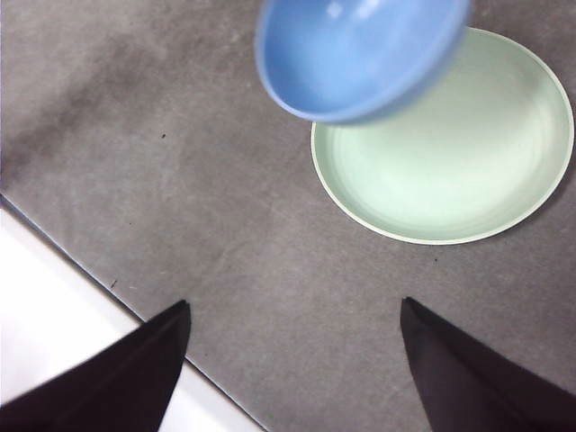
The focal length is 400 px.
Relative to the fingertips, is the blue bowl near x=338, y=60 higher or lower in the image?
Higher.
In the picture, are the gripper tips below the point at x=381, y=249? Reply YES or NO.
YES.
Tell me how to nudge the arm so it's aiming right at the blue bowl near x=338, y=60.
1.3 inches to the right / 2.7 inches up.
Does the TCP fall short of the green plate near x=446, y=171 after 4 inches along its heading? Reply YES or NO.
YES.
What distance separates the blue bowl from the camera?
Approximately 12.2 inches.
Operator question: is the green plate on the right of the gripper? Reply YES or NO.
YES.
